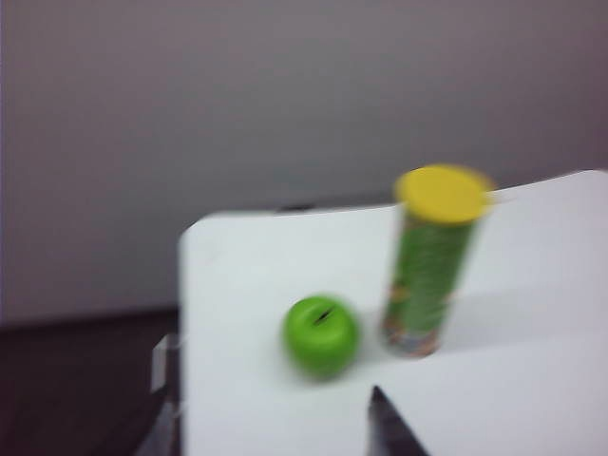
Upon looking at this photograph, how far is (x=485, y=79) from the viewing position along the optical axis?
0.954 meters

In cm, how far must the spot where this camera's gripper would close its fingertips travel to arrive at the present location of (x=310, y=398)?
36.6

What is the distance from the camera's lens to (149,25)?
75.9cm

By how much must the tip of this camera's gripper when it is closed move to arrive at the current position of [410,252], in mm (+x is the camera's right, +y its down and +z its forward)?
(94, -18, 273)

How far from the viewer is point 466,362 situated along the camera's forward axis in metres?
0.467

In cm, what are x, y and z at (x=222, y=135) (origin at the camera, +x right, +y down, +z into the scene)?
(-19.3, -20.3, 93.3)

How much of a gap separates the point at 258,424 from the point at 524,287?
363 mm

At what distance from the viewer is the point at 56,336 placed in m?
1.328

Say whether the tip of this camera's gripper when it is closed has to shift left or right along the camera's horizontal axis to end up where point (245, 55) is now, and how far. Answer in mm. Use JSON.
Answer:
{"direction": "left", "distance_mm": 117}

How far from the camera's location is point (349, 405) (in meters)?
0.431

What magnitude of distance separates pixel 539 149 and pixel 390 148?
40.7cm

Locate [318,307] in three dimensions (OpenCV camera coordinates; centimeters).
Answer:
(0.7, 7.9, 43.8)

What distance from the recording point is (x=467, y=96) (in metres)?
0.975

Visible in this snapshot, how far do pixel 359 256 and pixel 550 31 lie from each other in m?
0.699

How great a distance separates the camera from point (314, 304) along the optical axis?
44.0 cm

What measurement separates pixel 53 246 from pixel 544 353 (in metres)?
1.067

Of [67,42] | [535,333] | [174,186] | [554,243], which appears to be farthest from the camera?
[174,186]

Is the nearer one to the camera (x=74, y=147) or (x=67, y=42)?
(x=67, y=42)

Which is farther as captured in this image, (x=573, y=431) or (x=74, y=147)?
(x=74, y=147)

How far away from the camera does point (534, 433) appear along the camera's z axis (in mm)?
411

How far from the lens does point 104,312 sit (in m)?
1.268

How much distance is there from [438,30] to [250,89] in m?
0.392

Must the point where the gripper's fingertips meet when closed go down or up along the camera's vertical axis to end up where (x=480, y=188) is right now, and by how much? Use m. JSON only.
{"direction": "up", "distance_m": 0.071}

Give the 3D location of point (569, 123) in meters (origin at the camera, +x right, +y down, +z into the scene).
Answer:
(0.642, -0.263, 1.082)

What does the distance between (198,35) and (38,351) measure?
3.494ft

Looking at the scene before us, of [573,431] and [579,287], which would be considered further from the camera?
[579,287]

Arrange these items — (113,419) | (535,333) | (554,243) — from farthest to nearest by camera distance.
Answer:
(113,419), (554,243), (535,333)
